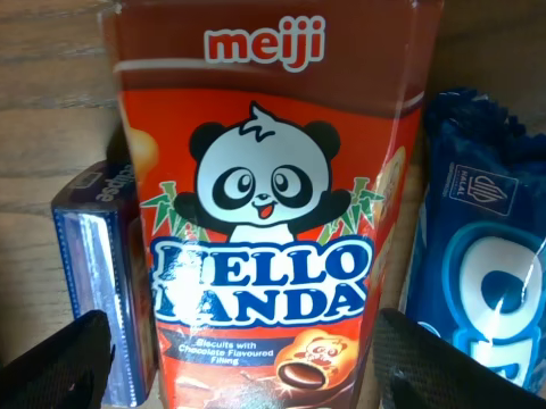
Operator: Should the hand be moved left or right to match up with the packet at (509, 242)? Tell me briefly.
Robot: Horizontally, the packet at (509, 242) is offset from the gripper to the right.
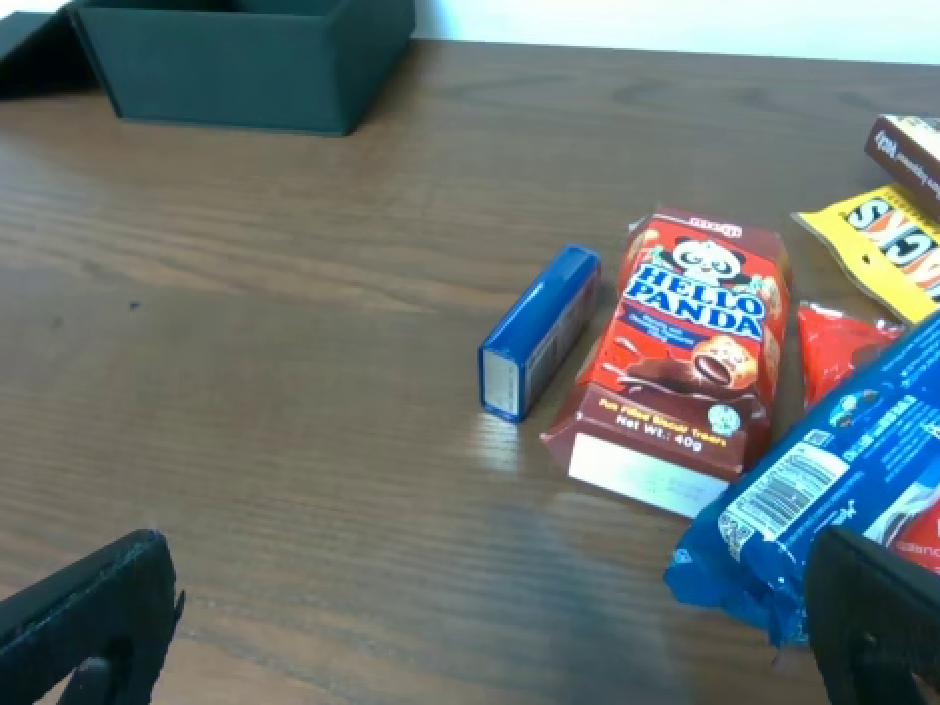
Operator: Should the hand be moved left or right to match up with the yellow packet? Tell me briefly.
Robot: Horizontally, the yellow packet is offset from the gripper to the right.
